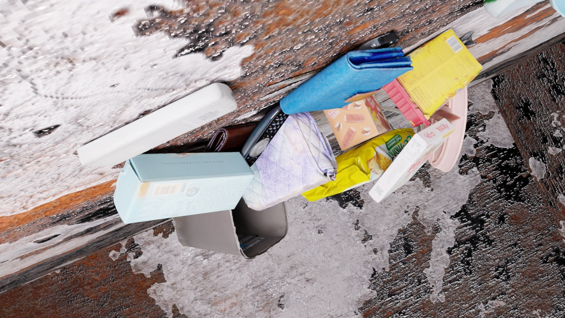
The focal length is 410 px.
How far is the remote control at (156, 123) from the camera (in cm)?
38.3
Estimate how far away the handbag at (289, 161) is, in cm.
71.3
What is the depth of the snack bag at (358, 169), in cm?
77.7
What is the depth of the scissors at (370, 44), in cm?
48.6
